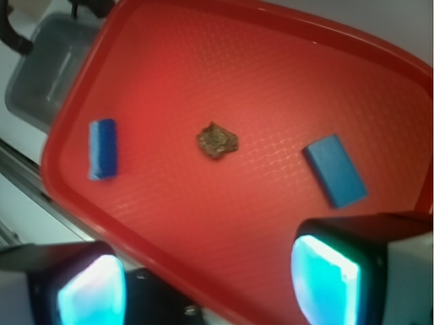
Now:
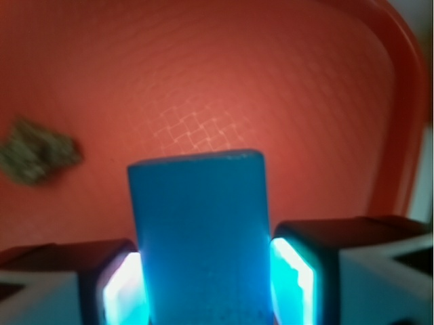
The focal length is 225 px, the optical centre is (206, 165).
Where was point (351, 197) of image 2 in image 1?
[409, 189]
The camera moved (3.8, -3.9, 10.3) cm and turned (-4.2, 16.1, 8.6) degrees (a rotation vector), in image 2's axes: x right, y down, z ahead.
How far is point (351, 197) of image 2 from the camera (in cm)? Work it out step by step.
Same point in image 1: (409, 189)
Lens distortion: too large to triangulate
Depth by eye ~ 14.0 cm
